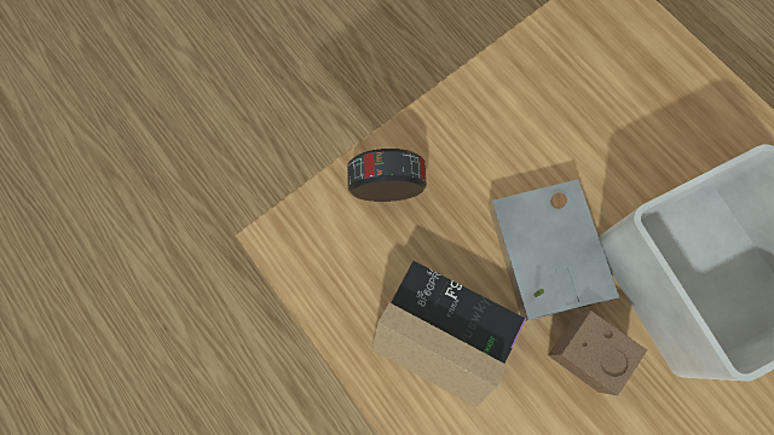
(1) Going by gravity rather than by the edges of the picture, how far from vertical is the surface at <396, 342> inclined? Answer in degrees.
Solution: ~19°
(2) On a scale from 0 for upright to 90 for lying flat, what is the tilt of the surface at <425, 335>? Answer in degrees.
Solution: ~71°
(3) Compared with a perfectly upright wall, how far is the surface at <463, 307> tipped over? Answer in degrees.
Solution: ~90°
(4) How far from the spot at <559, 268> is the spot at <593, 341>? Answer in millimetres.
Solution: ~83 mm
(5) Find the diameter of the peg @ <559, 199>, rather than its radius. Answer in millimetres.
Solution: ~16 mm
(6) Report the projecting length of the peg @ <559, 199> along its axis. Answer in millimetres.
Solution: ~7 mm
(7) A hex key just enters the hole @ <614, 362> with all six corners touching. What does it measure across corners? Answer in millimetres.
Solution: ~26 mm
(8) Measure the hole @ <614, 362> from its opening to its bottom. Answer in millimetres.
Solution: ~4 mm
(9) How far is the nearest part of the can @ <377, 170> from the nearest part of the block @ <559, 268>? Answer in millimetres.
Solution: ~72 mm
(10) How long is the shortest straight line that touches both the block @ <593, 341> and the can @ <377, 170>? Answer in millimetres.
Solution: ~208 mm
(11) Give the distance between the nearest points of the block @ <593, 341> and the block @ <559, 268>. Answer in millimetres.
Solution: ~6 mm
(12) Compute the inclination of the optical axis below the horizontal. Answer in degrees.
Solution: ~75°
